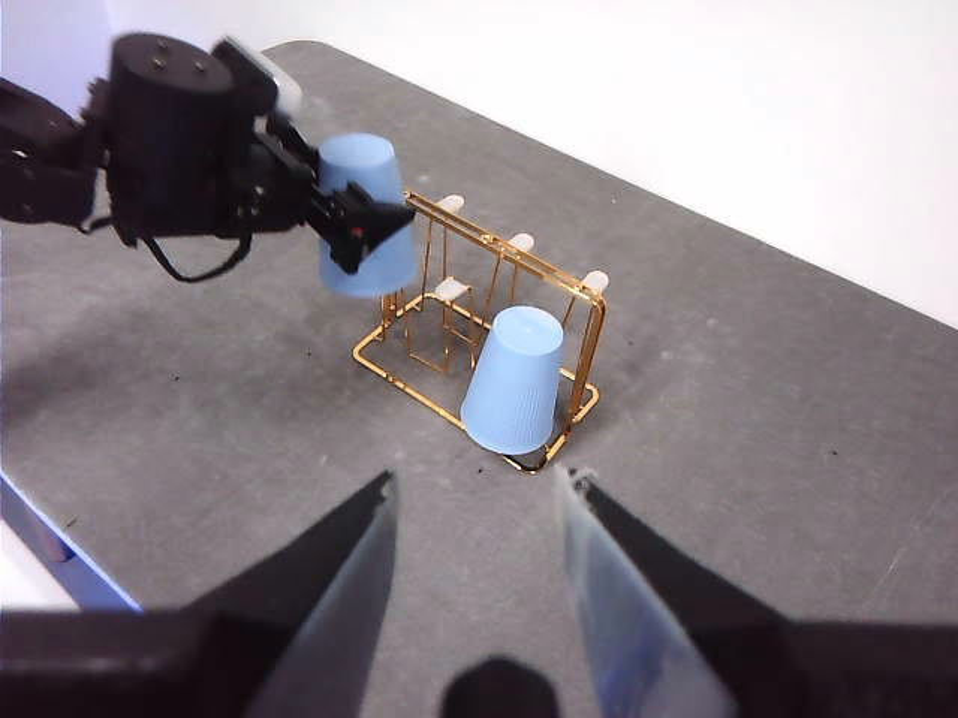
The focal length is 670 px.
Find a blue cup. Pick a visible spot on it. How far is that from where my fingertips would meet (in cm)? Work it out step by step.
Where the fingertips would meet: pixel (490, 486), depth ≈ 13.4 cm
Blue cup: pixel (506, 410), depth ≈ 53.6 cm
Ahead = object depth - fingertip depth = 53.6 - 13.4 = 40.2 cm
Right of the fingertips ≈ 1.3 cm
Down from the fingertips ≈ 1.7 cm
Total distance = √(ahead² + right² + down²) = √(40.2² + 1.3² + 1.7²) = 40.3 cm
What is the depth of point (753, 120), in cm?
80.4
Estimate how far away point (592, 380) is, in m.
0.687
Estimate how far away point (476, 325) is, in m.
0.720
